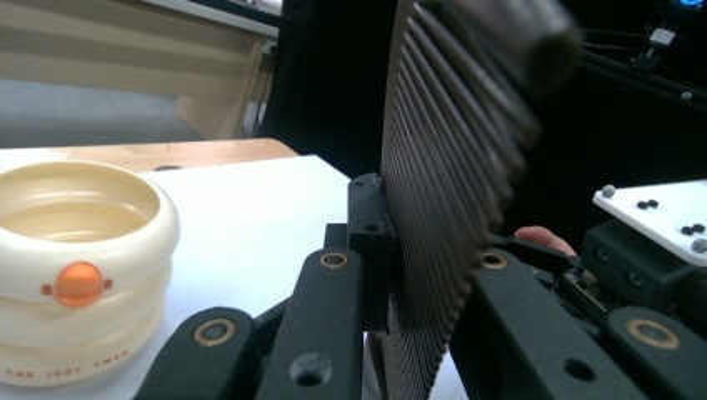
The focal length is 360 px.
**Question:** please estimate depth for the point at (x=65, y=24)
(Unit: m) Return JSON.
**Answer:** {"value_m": 1.21}

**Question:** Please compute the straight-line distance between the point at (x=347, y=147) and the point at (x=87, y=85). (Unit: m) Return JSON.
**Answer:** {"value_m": 1.01}

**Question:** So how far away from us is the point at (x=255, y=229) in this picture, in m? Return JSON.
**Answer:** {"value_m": 0.40}

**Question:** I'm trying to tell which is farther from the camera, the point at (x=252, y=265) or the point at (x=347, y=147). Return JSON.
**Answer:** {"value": "point at (x=347, y=147)"}

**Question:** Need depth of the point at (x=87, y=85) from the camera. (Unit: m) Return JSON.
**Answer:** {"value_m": 1.35}

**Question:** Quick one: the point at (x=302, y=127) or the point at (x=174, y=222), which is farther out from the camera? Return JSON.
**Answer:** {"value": "point at (x=302, y=127)"}

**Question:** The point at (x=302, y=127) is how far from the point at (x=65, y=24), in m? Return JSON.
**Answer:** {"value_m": 0.88}

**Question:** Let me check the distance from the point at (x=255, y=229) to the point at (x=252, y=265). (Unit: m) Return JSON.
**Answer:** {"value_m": 0.06}

